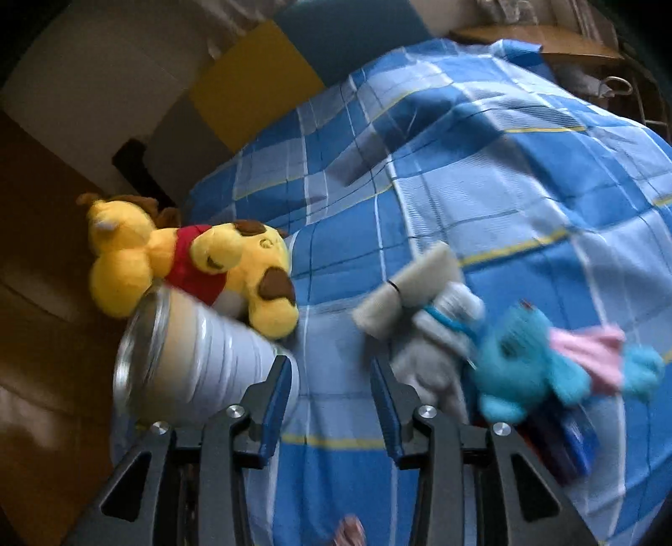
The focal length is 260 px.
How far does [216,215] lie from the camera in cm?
55.2

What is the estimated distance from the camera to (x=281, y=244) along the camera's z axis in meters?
0.313

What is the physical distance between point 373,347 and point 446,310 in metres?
0.092

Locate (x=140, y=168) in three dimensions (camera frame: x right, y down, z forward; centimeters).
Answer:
(-82.1, -54.0, 79.4)

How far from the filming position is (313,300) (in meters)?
0.310

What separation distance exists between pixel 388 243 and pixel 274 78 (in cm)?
66.9

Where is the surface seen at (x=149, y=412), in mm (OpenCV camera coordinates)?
(-138, 90, 146)

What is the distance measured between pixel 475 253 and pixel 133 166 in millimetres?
1266

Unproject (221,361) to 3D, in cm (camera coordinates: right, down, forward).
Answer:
(-8.8, 5.5, 19.1)

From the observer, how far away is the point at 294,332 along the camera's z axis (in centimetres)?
30.0

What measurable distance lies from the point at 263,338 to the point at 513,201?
314 mm

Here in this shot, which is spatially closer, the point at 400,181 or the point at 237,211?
the point at 400,181

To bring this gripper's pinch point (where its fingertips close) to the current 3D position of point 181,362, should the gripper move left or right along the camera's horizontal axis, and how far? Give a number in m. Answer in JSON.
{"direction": "left", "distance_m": 0.107}

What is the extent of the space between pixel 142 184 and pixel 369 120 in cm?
104.6

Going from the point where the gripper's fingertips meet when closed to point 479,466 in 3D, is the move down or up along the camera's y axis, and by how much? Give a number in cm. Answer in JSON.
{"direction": "down", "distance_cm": 1.7}

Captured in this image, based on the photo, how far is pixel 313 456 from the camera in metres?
0.221

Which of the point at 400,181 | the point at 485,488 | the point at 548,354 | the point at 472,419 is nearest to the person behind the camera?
the point at 485,488

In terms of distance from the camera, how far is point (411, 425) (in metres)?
0.070

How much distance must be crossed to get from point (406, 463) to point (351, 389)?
182mm

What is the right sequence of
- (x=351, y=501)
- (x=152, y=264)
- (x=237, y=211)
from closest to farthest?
1. (x=351, y=501)
2. (x=152, y=264)
3. (x=237, y=211)

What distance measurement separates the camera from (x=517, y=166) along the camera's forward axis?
22.2 centimetres

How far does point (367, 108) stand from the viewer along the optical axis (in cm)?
38.8

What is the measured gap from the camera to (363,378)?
0.238 m

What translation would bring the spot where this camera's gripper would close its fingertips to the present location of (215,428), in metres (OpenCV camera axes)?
(-0.036, 0.005, -0.064)

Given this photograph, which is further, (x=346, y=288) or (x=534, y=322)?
(x=346, y=288)

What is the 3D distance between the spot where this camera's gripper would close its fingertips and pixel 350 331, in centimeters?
14.0
